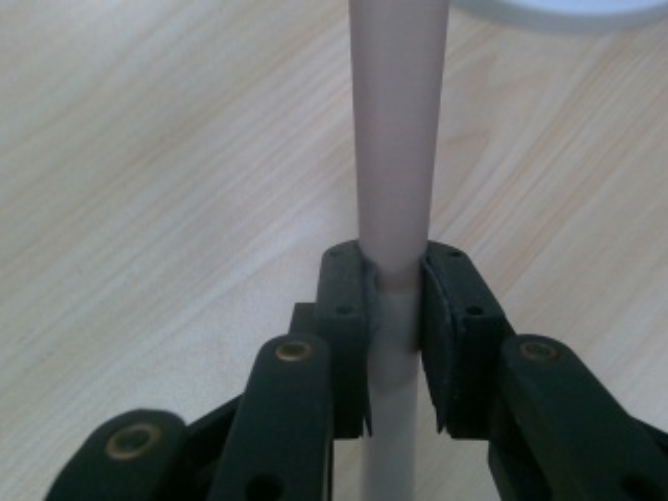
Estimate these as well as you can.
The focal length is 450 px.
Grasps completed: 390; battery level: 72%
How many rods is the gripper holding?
The gripper is holding one rod.

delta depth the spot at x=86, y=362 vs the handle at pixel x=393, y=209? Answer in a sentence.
How much farther the spot at x=86, y=362 is than the handle at pixel x=393, y=209 from the camera: 0.07 metres.

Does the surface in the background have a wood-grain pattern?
Yes, it does.

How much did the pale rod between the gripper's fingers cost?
The photo can't show what the rod cost, so I can't tell.

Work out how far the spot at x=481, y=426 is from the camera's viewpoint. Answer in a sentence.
The distance between the lens and the spot at x=481, y=426 is 0.08 metres.

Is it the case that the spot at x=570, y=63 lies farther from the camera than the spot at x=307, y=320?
Yes.

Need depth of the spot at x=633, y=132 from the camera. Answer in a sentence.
The camera sees the spot at x=633, y=132 at a depth of 0.19 metres.

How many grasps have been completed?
390 grasps

